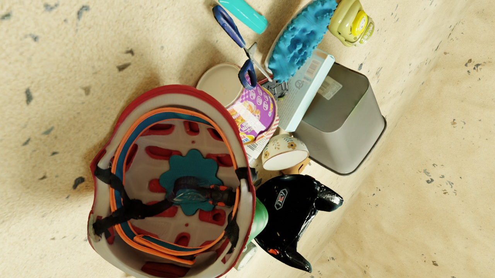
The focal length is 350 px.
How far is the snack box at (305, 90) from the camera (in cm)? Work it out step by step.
Opposite edges: (323, 51), (279, 127)
Physical span ≈ 17.9 cm
Span in pixels = sqrt((323 - 279)^2 + (127 - 51)^2) = 88 px
Depth = focal length * physical span / span in pixels = 350 * 17.9 / 88 = 71.2 cm
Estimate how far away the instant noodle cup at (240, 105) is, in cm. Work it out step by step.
Opposite edges: (211, 67), (270, 137)
Physical span ≈ 14.2 cm
Span in pixels = sqrt((270 - 211)^2 + (137 - 67)^2) = 92 px
Depth = focal length * physical span / span in pixels = 350 * 14.2 / 92 = 54.0 cm
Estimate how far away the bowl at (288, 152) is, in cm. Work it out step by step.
Opposite edges: (262, 153), (309, 153)
Physical span ≈ 11.3 cm
Span in pixels = 309 - 262 = 47 px
Depth = focal length * physical span / span in pixels = 350 * 11.3 / 47 = 84.1 cm
